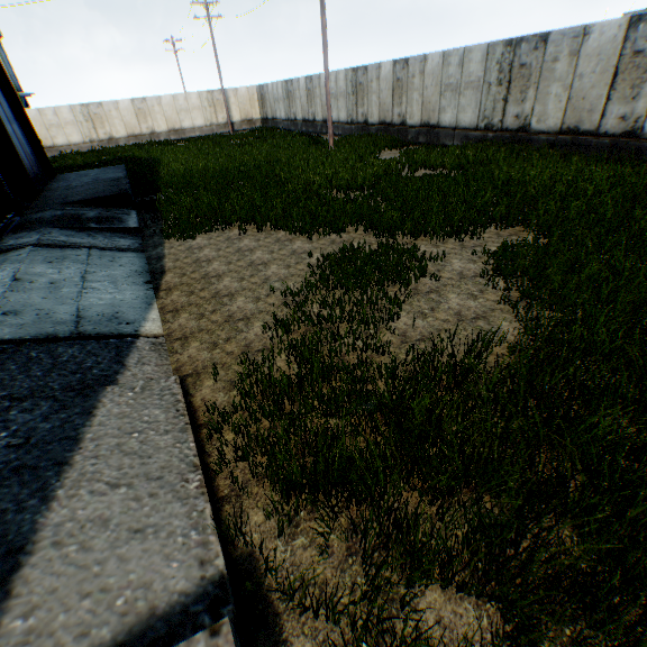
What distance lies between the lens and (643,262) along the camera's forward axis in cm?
620

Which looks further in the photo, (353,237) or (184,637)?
(353,237)

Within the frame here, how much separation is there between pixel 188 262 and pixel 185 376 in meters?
4.24

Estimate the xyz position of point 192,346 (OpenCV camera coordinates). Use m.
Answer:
(-1.95, 0.35, 5.29)

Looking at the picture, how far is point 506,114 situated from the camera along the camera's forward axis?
14.5m

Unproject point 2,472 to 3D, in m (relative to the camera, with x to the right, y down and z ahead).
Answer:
(-2.75, 1.28, 2.97)

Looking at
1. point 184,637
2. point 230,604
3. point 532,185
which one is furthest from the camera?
point 532,185

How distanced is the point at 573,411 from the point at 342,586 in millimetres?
2611

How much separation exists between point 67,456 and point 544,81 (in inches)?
665

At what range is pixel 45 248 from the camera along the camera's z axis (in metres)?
7.90

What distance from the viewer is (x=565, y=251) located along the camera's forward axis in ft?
21.0

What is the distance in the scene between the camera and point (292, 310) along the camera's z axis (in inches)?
213

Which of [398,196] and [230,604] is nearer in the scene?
[230,604]

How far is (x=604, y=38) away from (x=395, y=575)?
608 inches

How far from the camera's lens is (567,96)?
12.4m

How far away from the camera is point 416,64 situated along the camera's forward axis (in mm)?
17723

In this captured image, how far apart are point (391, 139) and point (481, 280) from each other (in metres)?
15.8

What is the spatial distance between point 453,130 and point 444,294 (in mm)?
14265

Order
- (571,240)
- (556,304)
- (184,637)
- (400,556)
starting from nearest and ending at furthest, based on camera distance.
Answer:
(184,637) < (400,556) < (556,304) < (571,240)

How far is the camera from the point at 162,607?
227cm

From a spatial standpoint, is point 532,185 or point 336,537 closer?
point 336,537

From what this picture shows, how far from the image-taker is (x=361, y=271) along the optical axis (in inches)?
260

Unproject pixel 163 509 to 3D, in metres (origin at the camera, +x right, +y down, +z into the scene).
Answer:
(-1.32, 1.53, 2.87)
